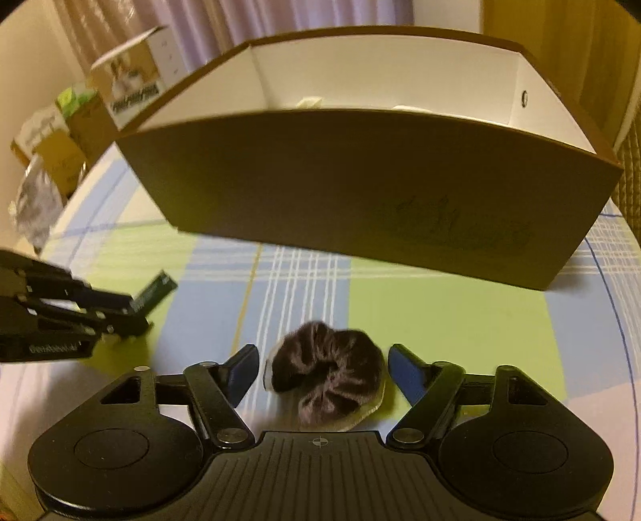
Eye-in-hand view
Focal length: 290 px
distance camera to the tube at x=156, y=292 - 0.23 metres.
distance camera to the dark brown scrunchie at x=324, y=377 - 0.13 metres.
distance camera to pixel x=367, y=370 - 0.12 metres.
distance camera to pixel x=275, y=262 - 0.23 metres.
